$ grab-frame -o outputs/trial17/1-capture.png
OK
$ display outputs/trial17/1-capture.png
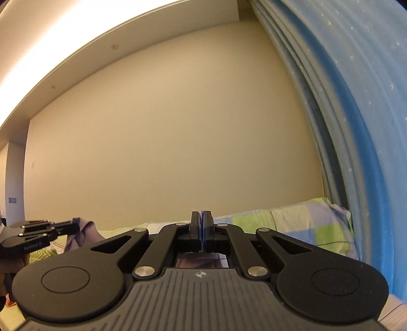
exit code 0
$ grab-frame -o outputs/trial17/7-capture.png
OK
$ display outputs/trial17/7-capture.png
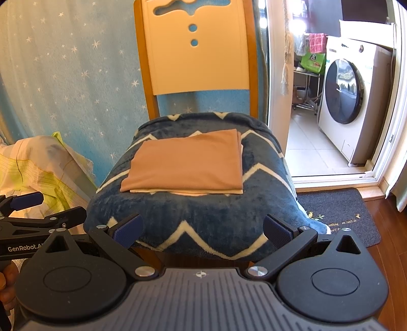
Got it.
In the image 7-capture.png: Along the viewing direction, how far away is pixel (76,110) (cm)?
Estimated at 61.4 cm.

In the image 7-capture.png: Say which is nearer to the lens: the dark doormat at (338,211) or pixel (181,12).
Pixel (181,12), it seems.

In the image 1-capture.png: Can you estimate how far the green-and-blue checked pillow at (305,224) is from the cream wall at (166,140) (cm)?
Best guess: 90.9 cm.

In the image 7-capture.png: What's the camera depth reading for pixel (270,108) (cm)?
I'd say 60.5 cm.

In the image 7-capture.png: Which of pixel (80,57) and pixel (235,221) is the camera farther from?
Pixel (80,57), by depth.

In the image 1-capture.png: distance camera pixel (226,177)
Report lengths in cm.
105.3 cm or so.

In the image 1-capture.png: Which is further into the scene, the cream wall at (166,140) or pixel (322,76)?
The cream wall at (166,140) lies farther out.

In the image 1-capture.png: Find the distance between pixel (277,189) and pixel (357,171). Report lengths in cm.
The distance is about 47.9 cm.

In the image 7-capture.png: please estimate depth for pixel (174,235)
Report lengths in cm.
Depth: 32.7 cm.

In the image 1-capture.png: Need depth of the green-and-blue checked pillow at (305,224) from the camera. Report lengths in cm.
Approximately 63.8 cm.

